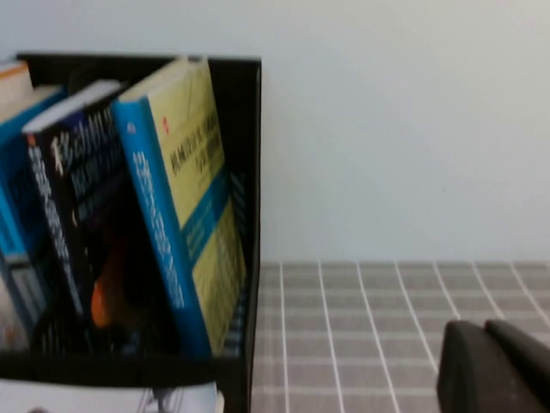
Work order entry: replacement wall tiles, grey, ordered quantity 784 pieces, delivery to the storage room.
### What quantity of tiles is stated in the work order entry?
784 pieces

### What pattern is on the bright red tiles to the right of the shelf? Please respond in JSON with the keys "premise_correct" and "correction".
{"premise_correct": false, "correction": "The tiles are grey, not bright red, and they are separated by pale lines."}

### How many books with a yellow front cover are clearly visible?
There is one book with a yellow front cover.

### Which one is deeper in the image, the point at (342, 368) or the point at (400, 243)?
the point at (400, 243)

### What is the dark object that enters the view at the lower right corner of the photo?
It appears to be part of the gripper.

